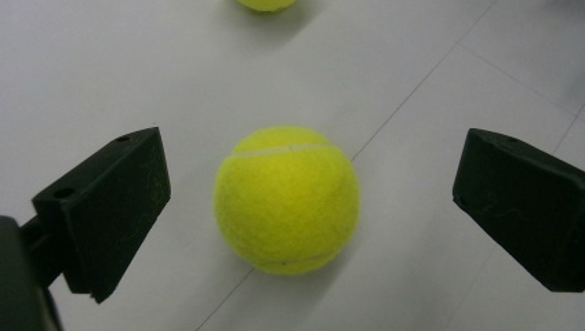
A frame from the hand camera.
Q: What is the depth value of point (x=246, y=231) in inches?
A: around 4.4 inches
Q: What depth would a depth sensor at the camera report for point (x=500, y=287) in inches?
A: around 6.1 inches
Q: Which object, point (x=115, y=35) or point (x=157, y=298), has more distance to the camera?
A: point (x=115, y=35)
